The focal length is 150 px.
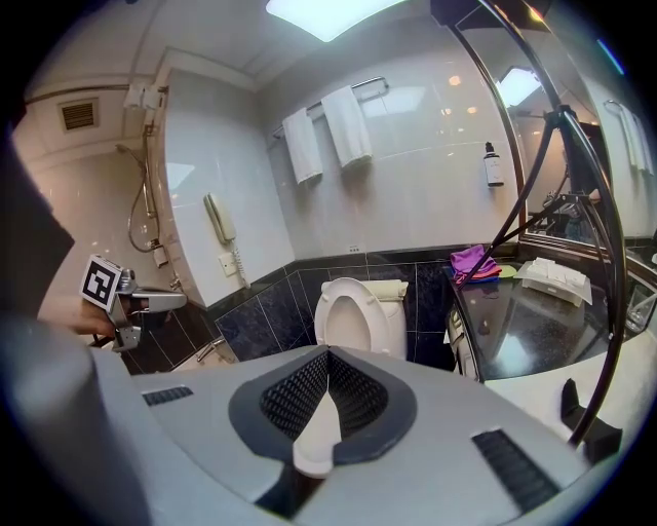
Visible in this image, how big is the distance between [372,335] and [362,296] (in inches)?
6.20

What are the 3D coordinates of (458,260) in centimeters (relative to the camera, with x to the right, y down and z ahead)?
(50.7, -3.1, 50.7)

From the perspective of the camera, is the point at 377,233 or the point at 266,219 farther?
the point at 266,219

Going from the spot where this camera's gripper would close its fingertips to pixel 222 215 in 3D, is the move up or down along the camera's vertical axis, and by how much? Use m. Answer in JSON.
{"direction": "up", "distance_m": 0.262}

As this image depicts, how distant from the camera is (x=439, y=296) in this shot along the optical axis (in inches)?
25.36

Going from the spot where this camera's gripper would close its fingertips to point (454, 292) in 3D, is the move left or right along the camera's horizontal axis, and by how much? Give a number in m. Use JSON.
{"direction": "right", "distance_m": 0.419}

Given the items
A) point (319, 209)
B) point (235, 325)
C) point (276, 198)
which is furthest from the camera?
point (276, 198)

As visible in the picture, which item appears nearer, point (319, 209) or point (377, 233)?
point (377, 233)

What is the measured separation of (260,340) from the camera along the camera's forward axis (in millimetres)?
716

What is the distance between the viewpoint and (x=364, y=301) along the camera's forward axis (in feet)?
1.94

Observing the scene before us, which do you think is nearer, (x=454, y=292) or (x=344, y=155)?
(x=454, y=292)

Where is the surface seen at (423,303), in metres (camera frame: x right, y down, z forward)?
(0.469, 0.177, 0.695)

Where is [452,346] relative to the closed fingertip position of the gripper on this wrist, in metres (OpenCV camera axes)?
(0.401, 0.199, 0.283)

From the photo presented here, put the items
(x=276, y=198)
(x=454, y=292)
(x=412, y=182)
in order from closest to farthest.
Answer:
1. (x=454, y=292)
2. (x=412, y=182)
3. (x=276, y=198)

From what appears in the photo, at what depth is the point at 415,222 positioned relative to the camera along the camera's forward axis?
592 mm

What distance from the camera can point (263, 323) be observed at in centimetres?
74.4

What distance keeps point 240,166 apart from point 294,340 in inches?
41.03

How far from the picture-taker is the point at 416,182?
20.91 inches

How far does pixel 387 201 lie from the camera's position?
2.014 ft

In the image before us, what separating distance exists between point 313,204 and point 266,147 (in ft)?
1.65

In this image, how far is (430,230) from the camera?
574 millimetres

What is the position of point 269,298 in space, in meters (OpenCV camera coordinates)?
(-0.322, 0.162, 0.792)

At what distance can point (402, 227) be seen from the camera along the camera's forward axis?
0.62 metres

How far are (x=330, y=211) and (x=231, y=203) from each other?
475 mm

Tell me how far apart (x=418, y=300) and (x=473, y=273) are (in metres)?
0.38

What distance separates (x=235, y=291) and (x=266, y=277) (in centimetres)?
18.6

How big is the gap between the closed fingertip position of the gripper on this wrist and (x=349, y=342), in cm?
65.8
